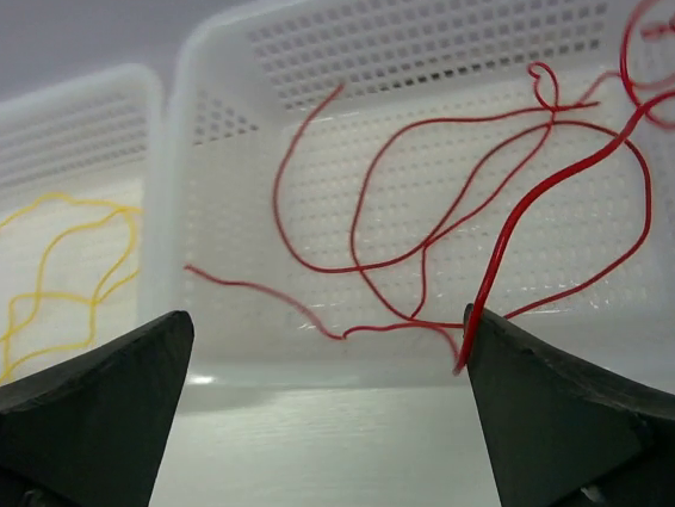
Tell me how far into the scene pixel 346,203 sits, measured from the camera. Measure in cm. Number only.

37.9

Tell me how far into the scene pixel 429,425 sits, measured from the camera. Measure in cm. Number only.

32.1

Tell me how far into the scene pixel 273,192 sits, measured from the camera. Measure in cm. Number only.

39.5

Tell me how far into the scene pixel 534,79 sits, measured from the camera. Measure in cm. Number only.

35.3

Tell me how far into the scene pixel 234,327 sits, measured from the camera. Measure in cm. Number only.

33.3

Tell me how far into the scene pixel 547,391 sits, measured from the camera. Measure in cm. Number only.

8.8

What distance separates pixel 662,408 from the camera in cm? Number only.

6.9

